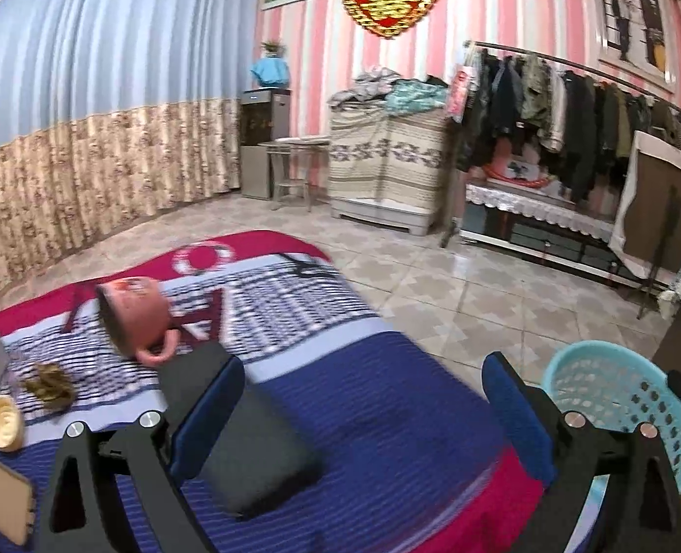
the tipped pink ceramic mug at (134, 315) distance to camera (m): 0.23
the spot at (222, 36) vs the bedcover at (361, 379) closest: bedcover at (361, 379)
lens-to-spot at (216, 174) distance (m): 2.59
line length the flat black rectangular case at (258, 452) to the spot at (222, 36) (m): 3.10
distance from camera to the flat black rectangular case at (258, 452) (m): 0.17
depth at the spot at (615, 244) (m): 1.16
